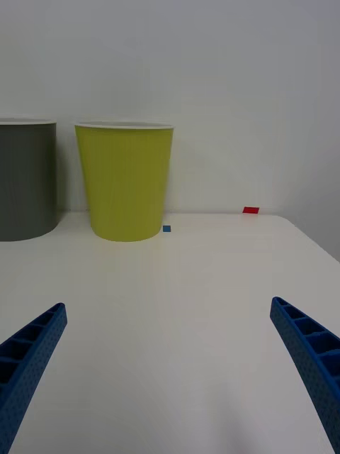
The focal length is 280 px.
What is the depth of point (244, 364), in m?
0.31
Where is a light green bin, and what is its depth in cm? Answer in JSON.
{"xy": [127, 184], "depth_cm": 52.6}
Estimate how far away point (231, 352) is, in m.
0.33
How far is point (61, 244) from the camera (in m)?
0.56
